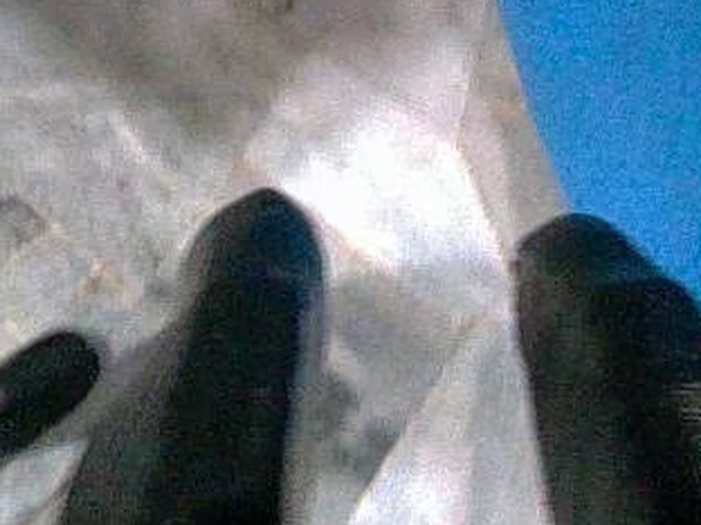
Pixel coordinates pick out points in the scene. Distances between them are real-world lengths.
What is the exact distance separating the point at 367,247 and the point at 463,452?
187 millimetres

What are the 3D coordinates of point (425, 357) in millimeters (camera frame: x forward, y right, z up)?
(756, 62, -78)

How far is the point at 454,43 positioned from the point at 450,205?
0.565ft

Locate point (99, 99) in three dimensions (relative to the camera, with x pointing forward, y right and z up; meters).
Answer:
(0.818, -0.226, 0.147)

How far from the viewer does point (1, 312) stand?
2.446 ft

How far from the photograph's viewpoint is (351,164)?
80.9 centimetres

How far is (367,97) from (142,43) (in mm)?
216

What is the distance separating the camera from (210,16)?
858mm

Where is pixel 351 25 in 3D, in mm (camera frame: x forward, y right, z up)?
(864, 1, 227)

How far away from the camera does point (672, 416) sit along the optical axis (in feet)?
0.22

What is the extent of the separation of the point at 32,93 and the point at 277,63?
8.76 inches

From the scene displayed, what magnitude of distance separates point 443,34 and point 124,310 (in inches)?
15.58

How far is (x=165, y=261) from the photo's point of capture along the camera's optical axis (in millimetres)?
768

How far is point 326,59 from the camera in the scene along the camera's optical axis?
84.8 cm

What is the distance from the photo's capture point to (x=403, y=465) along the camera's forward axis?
2.399ft

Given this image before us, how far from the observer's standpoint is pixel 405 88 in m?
0.84

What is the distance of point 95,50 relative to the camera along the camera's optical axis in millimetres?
836
